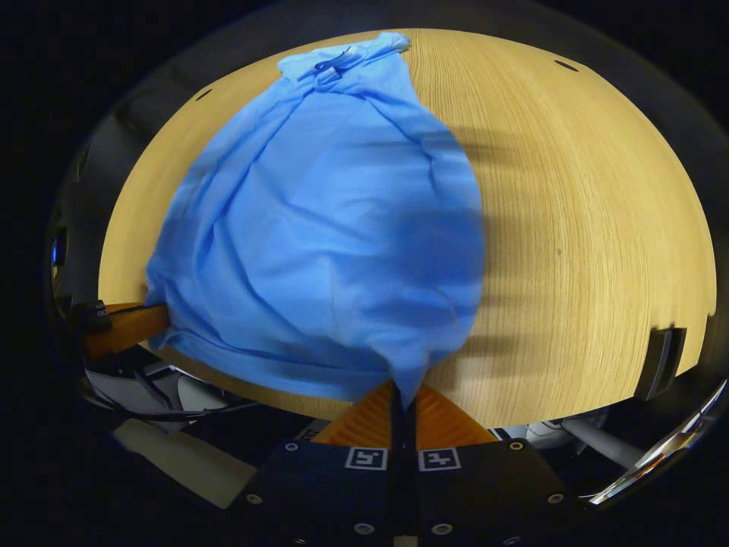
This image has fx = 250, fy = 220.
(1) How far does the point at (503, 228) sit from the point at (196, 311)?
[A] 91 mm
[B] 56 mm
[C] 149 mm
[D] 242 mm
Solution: D
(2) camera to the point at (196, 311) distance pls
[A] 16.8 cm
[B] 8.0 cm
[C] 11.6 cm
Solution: A
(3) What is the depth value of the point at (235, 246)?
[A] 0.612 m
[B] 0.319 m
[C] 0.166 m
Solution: C
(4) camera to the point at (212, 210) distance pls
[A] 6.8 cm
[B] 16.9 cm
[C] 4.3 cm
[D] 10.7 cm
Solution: B
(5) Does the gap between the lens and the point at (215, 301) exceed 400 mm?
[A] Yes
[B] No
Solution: B
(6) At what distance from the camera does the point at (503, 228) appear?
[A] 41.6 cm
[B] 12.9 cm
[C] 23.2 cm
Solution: B
